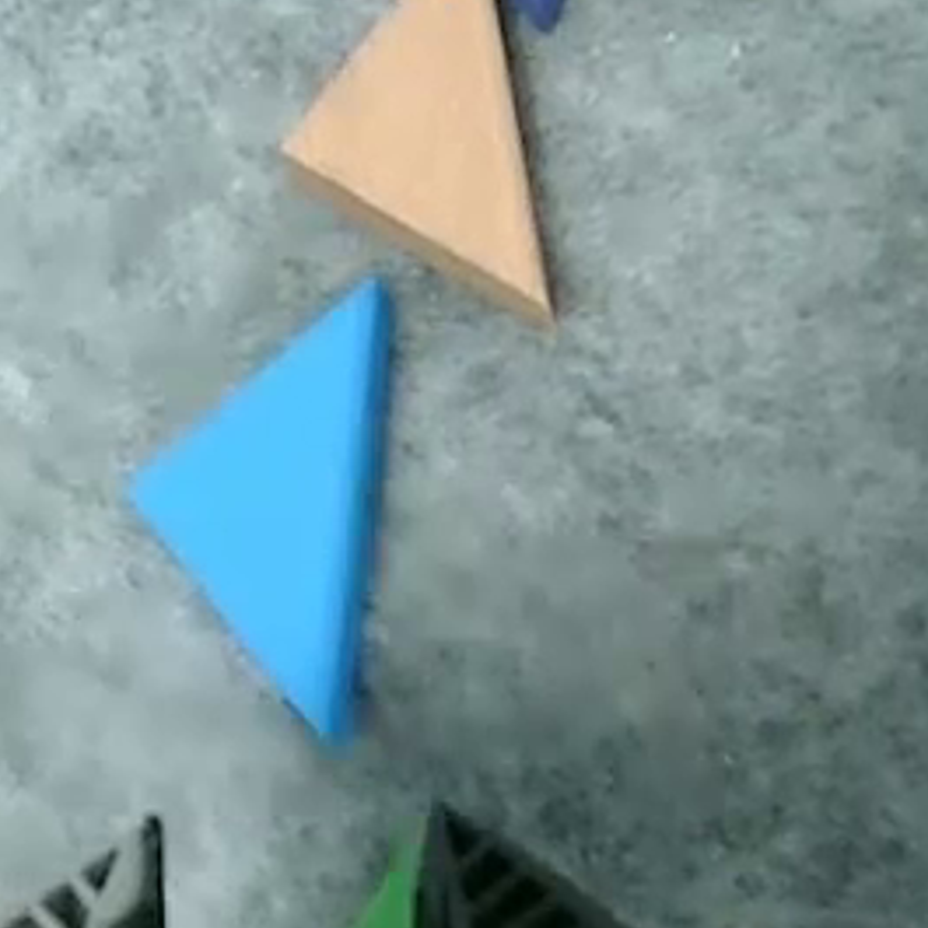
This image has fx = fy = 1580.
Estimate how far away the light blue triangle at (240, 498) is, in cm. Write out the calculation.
True span ≈ 2.7 cm
Endpoints: (134, 489), (378, 512)
Span in pixels = sqrt((378 - 134)^2 + (512 - 489)^2) = 245 px
Distance from the camera = focal length * true span / span in pixels = 1580 * 2.7 / 245 = 17.4 cm
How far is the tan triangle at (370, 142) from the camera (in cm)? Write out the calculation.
True span ≈ 2.5 cm
Endpoints: (289, 157), (516, 117)
Span in pixels = sqrt((516 - 289)^2 + (157 - 117)^2) = 230 px
Distance from the camera = focal length * true span / span in pixels = 1580 * 2.5 / 230 = 17.2 cm
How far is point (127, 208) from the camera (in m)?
0.186
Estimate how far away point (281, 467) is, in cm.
16.4
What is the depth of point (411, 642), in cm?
16.2
